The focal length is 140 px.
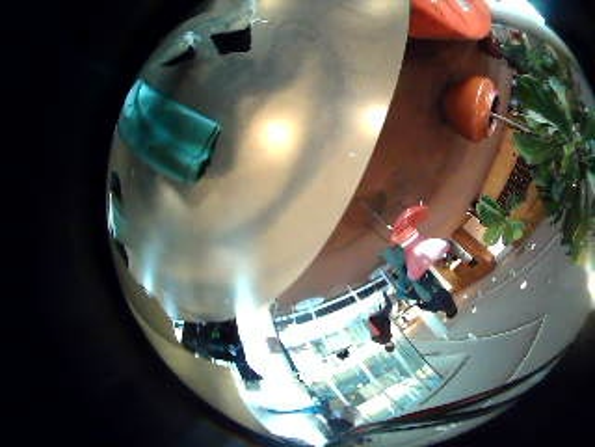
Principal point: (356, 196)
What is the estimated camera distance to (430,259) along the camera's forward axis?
104.6cm

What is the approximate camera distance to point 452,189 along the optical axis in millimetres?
2538

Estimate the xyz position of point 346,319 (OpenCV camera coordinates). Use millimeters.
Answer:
(-278, 3145, 2840)

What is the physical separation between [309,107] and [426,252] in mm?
1335

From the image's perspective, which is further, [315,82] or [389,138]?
[389,138]

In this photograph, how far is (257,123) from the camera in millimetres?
64

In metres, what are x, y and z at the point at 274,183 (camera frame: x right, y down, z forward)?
(-0.059, -0.009, 0.090)

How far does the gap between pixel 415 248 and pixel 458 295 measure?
22.318 feet

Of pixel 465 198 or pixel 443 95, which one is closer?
pixel 443 95

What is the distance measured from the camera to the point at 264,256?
0.392 ft

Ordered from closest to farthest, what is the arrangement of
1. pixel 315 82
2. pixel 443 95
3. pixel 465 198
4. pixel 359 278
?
pixel 315 82 < pixel 443 95 < pixel 359 278 < pixel 465 198

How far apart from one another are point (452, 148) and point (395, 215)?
1282 mm

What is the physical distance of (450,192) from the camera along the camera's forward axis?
101.54 inches

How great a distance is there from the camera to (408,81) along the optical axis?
0.843 metres

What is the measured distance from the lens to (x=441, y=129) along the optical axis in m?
1.339

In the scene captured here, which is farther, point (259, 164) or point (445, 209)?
point (445, 209)

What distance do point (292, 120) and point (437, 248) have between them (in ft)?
4.684

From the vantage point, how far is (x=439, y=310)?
4.939ft

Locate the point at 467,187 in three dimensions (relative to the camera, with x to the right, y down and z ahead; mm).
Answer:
(2972, -261, 3146)

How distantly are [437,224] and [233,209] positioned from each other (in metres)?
3.950

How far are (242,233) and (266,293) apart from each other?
0.437 feet

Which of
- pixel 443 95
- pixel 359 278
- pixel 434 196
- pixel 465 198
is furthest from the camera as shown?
pixel 465 198

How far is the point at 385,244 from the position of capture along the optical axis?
2.243 metres
